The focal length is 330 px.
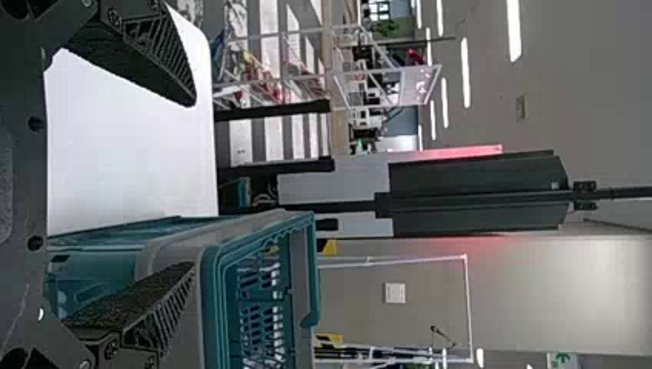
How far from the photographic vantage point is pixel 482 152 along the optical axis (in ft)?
6.422

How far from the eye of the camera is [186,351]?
227 millimetres

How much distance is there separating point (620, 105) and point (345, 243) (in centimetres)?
204.7

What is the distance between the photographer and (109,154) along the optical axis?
1.450 feet

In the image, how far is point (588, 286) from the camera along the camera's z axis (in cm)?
191.5

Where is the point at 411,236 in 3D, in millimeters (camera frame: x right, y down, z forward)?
(394, 245, 1542)

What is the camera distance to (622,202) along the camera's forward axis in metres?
2.174

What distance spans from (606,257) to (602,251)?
41mm

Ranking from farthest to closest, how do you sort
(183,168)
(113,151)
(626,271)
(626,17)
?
1. (626,17)
2. (626,271)
3. (183,168)
4. (113,151)

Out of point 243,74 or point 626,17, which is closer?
point 243,74

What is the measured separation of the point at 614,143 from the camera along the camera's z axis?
224.8 cm

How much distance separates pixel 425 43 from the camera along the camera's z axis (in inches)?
244.61

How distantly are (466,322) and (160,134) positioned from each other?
206.4 cm

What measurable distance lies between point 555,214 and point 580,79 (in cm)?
189.1

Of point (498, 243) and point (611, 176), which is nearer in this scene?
point (498, 243)

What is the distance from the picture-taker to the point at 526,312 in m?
1.974

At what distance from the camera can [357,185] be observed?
2.213 meters

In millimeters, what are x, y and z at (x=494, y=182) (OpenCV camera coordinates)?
(684, -4, 1350)

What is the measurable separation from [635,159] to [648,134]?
6.79 inches

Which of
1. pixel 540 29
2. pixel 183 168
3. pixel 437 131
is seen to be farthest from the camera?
pixel 437 131

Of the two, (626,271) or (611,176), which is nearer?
(626,271)

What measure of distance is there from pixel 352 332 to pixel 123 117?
6.803ft

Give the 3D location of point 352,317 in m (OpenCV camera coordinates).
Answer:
(0.176, 0.883, 2.182)
